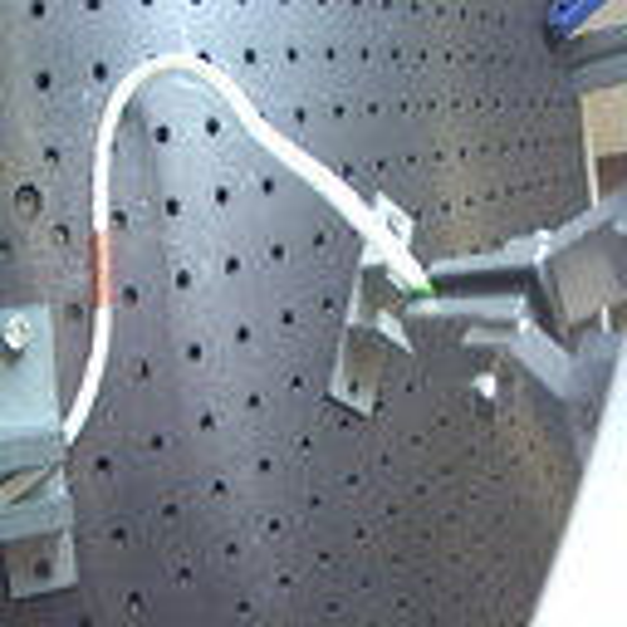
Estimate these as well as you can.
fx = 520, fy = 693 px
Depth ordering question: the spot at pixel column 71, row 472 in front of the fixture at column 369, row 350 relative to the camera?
yes

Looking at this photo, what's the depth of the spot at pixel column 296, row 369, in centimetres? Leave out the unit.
25.5

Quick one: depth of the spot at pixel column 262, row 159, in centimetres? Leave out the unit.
24.3

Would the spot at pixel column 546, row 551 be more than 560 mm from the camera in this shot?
no

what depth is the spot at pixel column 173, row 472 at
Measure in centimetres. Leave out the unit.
21.9

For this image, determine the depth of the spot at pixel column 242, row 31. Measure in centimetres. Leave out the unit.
23.6

